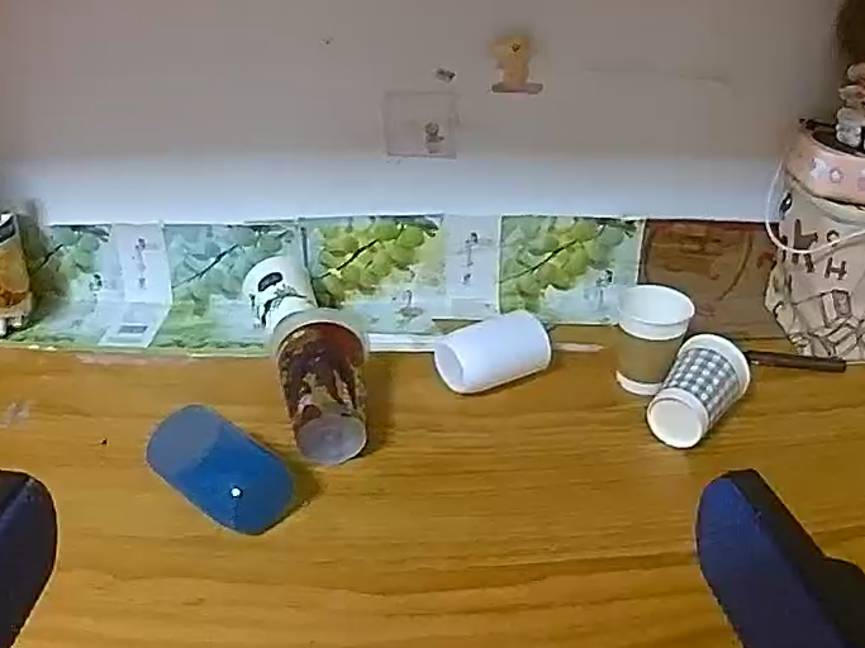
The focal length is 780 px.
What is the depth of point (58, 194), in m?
0.83
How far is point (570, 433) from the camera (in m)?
0.64
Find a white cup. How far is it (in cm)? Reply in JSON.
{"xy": [503, 349], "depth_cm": 68.5}
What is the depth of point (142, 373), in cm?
74.1
